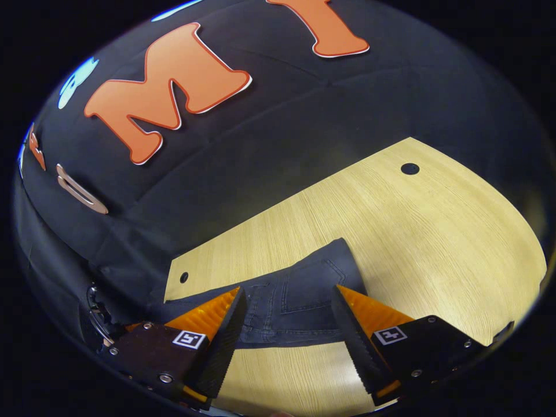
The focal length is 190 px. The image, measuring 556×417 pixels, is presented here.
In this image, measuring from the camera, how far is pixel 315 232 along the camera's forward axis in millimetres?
430

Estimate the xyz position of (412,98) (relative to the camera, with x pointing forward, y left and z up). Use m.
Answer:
(0.331, -0.381, 0.364)

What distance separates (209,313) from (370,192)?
43.0 cm

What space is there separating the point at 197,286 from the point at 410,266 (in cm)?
60.2

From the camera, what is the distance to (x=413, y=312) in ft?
0.62

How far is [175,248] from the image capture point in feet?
2.18

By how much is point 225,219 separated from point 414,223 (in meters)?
0.53

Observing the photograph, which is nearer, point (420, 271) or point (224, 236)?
point (420, 271)

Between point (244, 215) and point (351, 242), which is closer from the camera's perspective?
point (351, 242)

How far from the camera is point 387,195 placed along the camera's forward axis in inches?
14.78

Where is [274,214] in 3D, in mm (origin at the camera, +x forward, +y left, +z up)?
(554, 11, -21)

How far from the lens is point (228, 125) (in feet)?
1.20

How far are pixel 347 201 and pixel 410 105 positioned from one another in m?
0.40

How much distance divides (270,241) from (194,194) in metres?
0.27

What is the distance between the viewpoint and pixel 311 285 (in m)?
0.30

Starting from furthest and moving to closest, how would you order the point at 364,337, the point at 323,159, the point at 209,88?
the point at 323,159, the point at 209,88, the point at 364,337

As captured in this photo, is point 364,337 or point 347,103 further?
point 347,103

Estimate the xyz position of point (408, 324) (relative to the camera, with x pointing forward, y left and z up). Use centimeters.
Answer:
(6.1, -7.0, -7.0)

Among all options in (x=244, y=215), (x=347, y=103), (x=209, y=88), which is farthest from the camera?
(x=244, y=215)

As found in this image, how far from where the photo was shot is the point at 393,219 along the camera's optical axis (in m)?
0.33

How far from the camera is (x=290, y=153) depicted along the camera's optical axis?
17.80 inches

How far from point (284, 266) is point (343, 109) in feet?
1.48

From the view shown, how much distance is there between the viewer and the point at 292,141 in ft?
1.39
